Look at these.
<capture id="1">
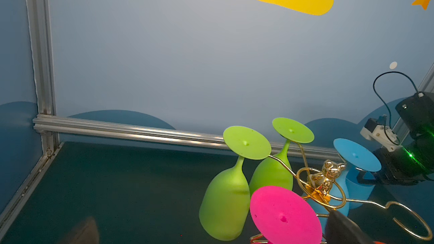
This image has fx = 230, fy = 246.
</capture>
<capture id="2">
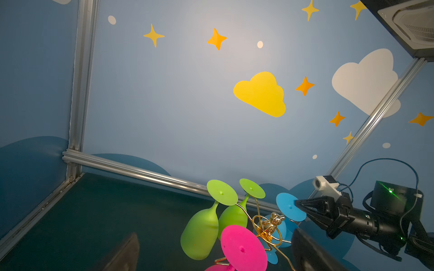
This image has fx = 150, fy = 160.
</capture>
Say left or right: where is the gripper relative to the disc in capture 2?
left
